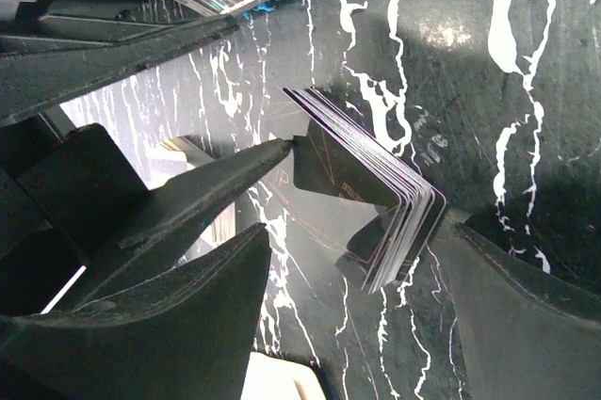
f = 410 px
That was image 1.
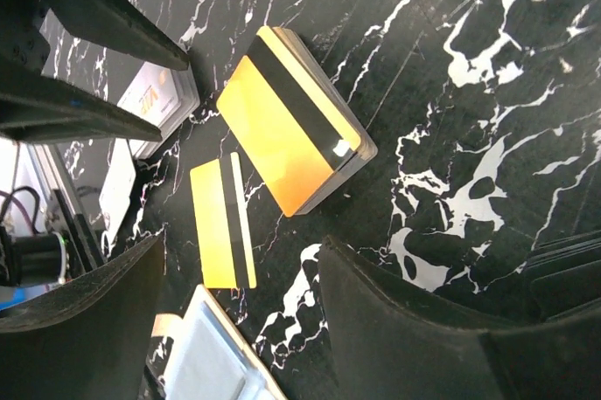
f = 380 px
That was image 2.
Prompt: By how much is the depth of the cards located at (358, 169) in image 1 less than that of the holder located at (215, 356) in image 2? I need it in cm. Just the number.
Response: 8.8

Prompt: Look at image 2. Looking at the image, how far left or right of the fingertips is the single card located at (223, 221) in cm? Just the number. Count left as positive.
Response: +1.1

